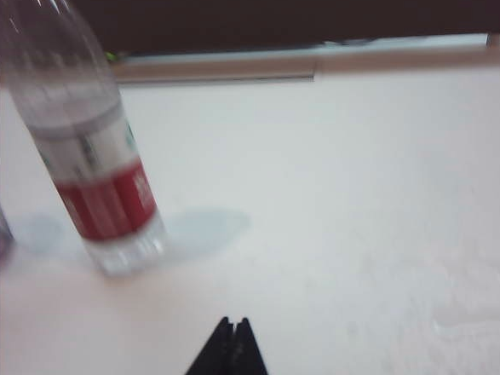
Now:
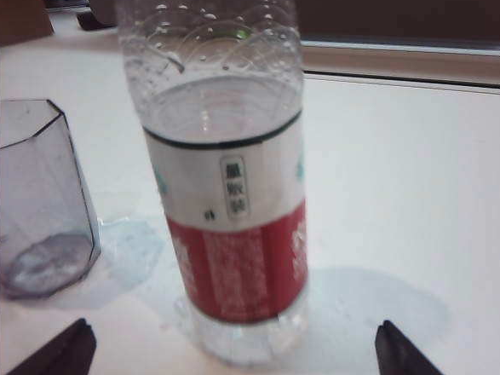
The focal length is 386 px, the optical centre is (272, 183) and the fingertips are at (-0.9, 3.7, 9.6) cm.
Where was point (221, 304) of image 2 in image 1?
[99, 228]
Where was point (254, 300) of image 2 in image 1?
[118, 220]
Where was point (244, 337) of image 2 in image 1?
[124, 255]
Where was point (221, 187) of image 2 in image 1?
[81, 153]
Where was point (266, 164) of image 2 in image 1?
[102, 136]
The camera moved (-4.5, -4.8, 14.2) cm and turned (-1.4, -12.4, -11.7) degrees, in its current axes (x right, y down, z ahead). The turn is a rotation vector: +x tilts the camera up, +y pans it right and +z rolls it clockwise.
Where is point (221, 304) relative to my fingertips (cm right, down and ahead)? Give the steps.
Match in image 1: (99, 228)
Lens distortion: small
Without the rotation = (99, 228) rotated by (1.4, 12.4, 11.7) degrees = (187, 190)
Disparity in y = 190 - 304 = -114 px
Pixels from centre = 190 - 183 = 7 px
Depth = (focal length · move down - pixels from centre · move ahead) / disparity = (386 · (-4.8) - 7 · 14.2) / (-114) = (-1852.8 - 99.4) / (-114) = -1952.2 / (-114) = 17.1 cm
Right of the camera = (x - centre x) · depth / focal length = (221 - 272) · 17.1 / 386 = -2.3 cm
Down from the camera = (y - centre y) · depth / focal length = (304 - 183) · 17.1 / 386 = 5.4 cm
Offset = (right, down, depth) - fingertips = (-2.3, 5.4, 17.1) - (-0.9, 3.7, 9.6) = (-1.4, 1.7, 7.5) cm
Between the fingers? no
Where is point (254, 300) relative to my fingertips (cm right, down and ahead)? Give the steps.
Match in image 1: (118, 220)
Lens distortion: small
Without the rotation = (118, 220) rotated by (1.4, 12.4, 11.7) degrees = (205, 187)
Disparity in y = 187 - 300 = -113 px
Pixels from centre = 187 - 183 = 4 px
Depth = (focal length · move down - pixels from centre · move ahead) / disparity = (386 · (-4.8) - 4 · 14.2) / (-113) = (-1852.8 - 56.8) / (-113) = -1909.6 / (-113) = 16.9 cm
Right of the camera = (x - centre x) · depth / focal length = (254 - 272) · 16.9 / 386 = -0.8 cm
Down from the camera = (y - centre y) · depth / focal length = (300 - 183) · 16.9 / 386 = 5.1 cm
Offset = (right, down, depth) - fingertips = (-0.8, 5.1, 16.9) - (-0.9, 3.7, 9.6) = (0.1, 1.4, 7.3) cm
Between the fingers? no
